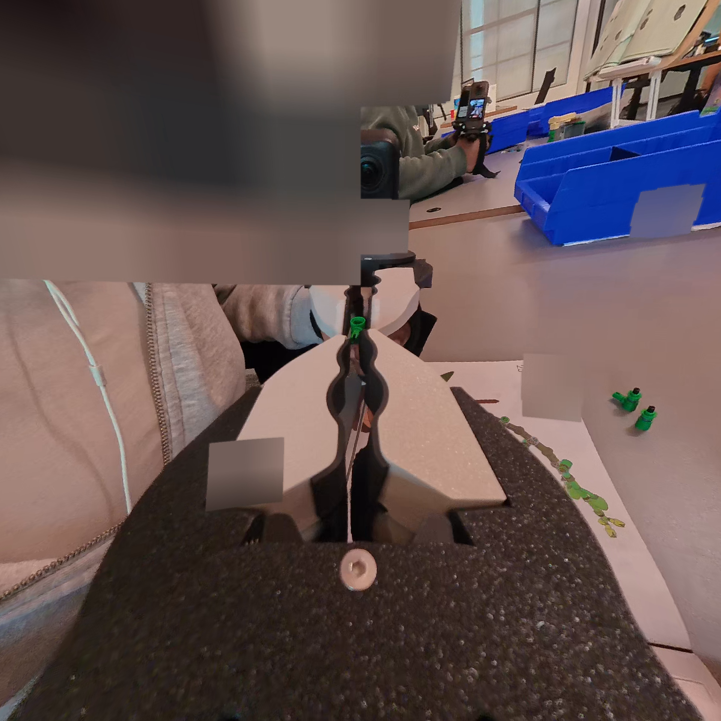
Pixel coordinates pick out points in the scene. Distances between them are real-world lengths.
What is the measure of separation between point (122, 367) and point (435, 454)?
217mm

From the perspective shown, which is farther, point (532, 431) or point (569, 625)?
point (532, 431)

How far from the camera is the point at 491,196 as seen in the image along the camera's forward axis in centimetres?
70.7

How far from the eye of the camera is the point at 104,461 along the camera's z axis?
0.176 m

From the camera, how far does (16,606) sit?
132mm

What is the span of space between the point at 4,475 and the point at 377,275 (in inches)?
8.62

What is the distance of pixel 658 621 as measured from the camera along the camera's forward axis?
5.37 inches

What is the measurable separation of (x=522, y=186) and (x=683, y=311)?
358mm

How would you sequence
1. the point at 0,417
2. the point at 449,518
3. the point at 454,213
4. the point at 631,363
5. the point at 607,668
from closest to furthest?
the point at 607,668 → the point at 449,518 → the point at 0,417 → the point at 631,363 → the point at 454,213

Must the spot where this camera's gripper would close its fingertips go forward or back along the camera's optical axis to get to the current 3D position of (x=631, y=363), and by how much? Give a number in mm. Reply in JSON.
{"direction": "forward", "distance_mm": 111}

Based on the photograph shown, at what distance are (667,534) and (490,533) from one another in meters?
0.182

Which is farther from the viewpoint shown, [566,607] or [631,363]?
[631,363]

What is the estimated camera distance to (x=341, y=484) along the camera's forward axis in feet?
0.255

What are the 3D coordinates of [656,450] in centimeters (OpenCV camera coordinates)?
(19.0, 5.8, 19.5)

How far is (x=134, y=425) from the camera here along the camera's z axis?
7.69 inches

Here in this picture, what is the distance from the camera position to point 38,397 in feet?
0.530

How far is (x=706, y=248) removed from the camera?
36.5 centimetres

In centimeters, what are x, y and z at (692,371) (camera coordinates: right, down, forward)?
(25.8, 0.8, 23.6)

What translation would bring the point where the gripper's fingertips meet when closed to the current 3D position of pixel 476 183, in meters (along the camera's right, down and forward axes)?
(0.326, -0.485, 0.701)

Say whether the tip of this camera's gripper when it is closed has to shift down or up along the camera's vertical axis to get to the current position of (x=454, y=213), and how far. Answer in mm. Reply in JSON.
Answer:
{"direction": "up", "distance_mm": 308}

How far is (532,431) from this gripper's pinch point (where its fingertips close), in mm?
165

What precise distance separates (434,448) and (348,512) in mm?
156

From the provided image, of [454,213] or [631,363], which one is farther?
[454,213]

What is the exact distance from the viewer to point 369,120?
720 mm

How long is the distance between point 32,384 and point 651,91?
4.301ft

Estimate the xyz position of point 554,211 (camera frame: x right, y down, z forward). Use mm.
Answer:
(267, -205, 417)

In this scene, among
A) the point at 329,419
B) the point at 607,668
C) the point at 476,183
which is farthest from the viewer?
the point at 476,183
